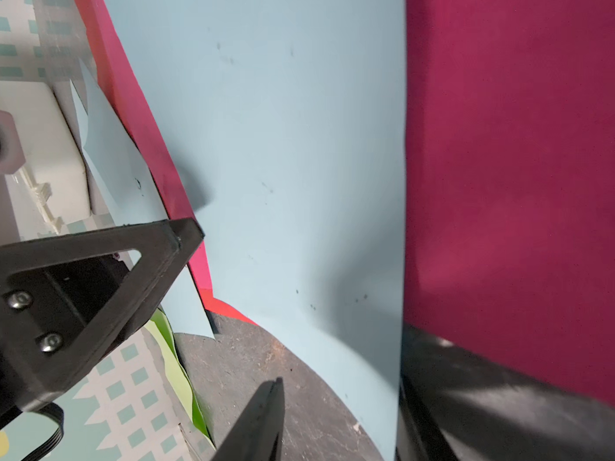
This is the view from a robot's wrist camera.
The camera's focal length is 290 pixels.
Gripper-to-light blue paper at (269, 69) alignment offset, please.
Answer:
Left by 1.8 centimetres, up by 9.1 centimetres
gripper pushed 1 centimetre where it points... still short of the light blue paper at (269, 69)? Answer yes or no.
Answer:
Yes
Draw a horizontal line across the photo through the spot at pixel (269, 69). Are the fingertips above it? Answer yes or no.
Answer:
No
